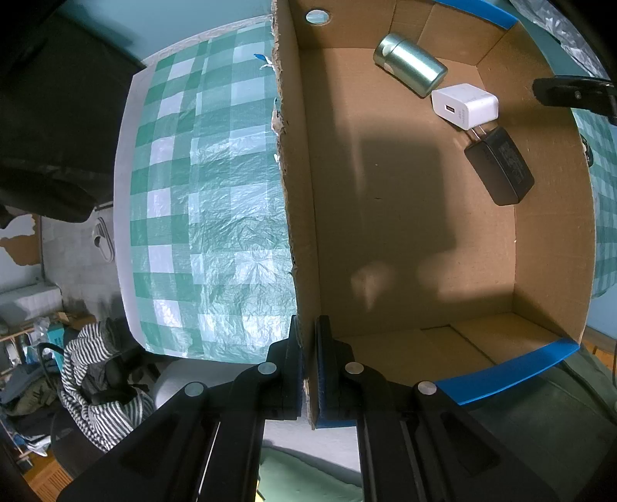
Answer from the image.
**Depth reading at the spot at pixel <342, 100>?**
18.3 centimeters.

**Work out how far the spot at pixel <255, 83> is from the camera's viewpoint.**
18.8 centimeters.

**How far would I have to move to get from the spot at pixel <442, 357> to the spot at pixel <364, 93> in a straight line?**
23.9 centimeters.

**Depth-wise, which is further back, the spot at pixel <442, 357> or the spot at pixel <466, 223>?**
The spot at pixel <466, 223>.

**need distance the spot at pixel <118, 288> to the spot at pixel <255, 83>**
137.1 centimeters.

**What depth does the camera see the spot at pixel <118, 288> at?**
102.7 centimeters.

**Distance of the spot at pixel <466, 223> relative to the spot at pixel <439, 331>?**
10.5 centimeters.

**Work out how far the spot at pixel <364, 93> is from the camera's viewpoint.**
18.1 centimeters.

